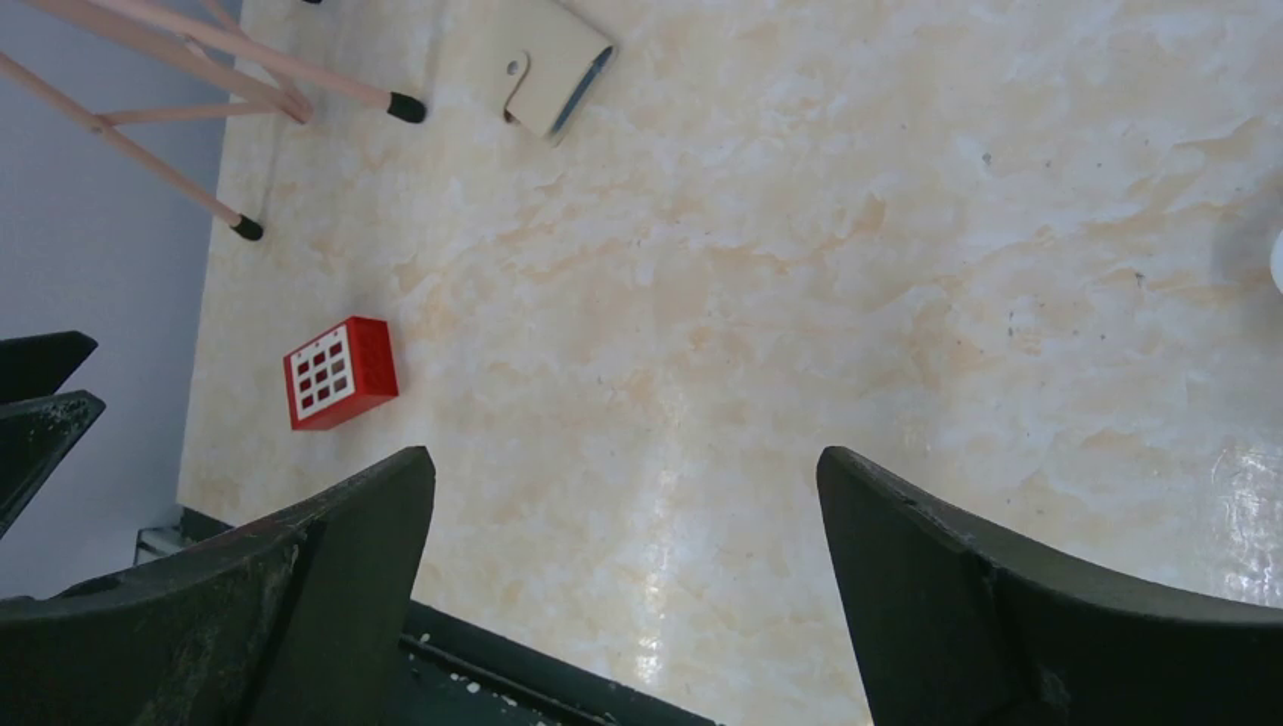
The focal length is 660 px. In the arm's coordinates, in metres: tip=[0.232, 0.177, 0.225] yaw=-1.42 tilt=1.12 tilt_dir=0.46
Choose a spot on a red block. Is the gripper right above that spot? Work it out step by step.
Red block: pixel (341, 374)
Going straight down, the gripper lands at: (853, 468)
Offset right in the picture ≈ -0.368 m
Offset up in the picture ≈ 0.070 m
Picture right, in the arm's axes = (cos(yaw), sin(yaw)) = (cos(-1.42), sin(-1.42)) = (0.150, -0.989)
Picture up, in the arm's axes = (-sin(yaw), cos(yaw)) = (0.989, 0.150)
Move = offset right × picture right + offset up × picture up = -0.368 × (0.150, -0.989) + 0.070 × (0.989, 0.150) = (0.014, 0.374) m
Target = tip + move = (0.232, 0.177) + (0.014, 0.374) = (0.246, 0.551) m
Distance to move = √(0.014² + 0.374²) = 0.374 m
Lined up (within 0.02 m)? 0.374 ≥ 0.02, so no
